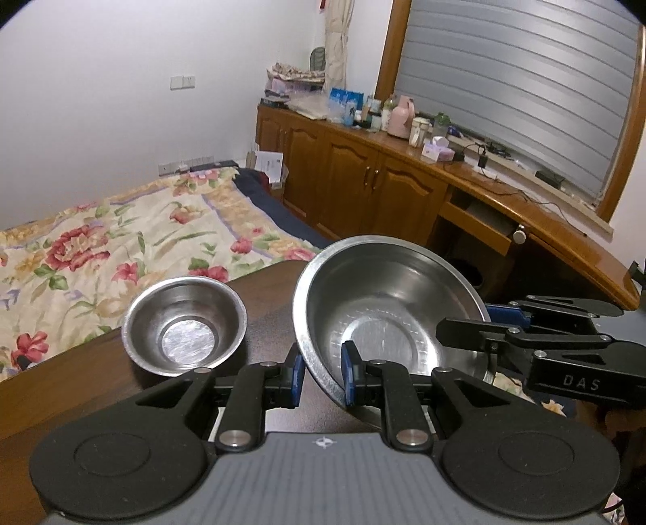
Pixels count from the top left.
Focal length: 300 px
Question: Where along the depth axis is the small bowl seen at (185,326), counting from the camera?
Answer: Somewhere near 30.7 centimeters.

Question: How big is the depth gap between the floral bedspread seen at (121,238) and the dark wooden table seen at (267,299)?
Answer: The floral bedspread seen at (121,238) sits 46.2 centimeters further back.

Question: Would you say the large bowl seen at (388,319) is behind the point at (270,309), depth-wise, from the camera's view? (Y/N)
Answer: N

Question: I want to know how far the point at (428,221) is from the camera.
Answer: Looks like 124.3 centimeters.

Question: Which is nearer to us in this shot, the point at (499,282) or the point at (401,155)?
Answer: the point at (499,282)

